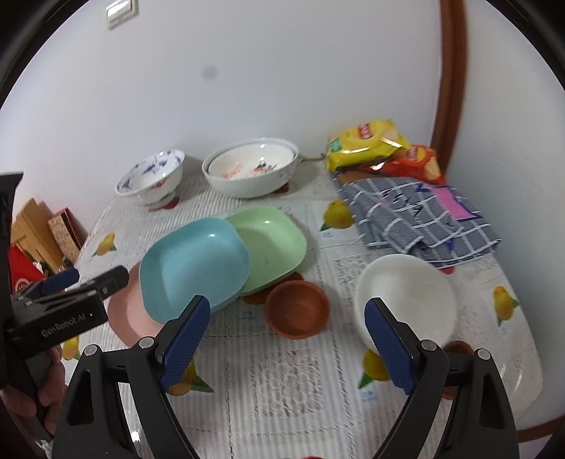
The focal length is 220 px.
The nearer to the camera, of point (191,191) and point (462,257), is point (462,257).
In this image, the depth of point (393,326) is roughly 8.1cm.
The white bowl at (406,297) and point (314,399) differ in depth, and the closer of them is point (314,399).
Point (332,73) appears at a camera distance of 38.1cm.
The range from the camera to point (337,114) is 45.8cm.
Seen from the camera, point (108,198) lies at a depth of 51.4cm.
